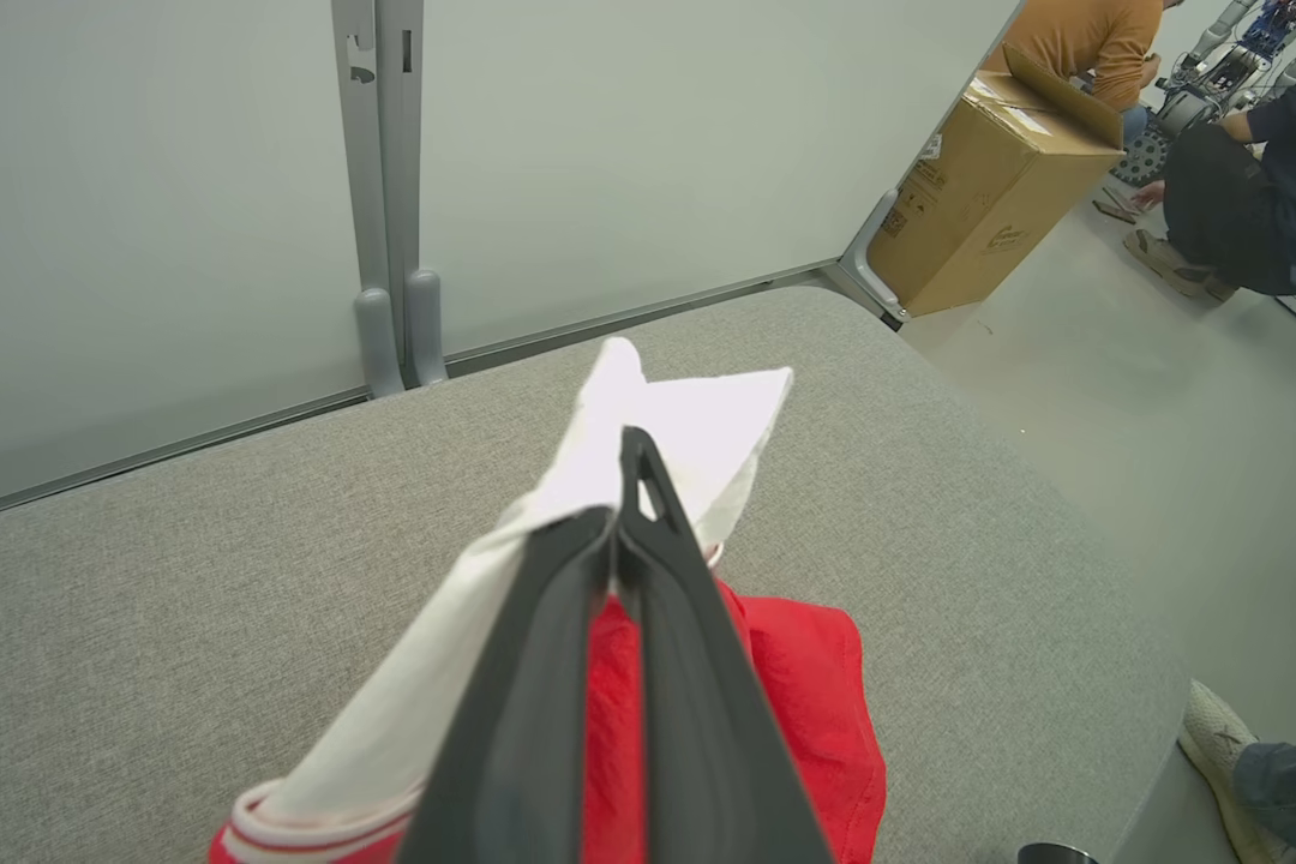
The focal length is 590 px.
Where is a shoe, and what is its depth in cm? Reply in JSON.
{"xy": [1147, 247], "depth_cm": 146.8}
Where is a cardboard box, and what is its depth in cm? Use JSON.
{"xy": [1030, 133], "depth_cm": 86.4}
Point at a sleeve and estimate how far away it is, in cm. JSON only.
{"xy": [1120, 58], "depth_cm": 131.9}
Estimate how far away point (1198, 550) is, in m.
0.907
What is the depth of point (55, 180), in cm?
36.2
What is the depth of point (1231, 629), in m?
0.821
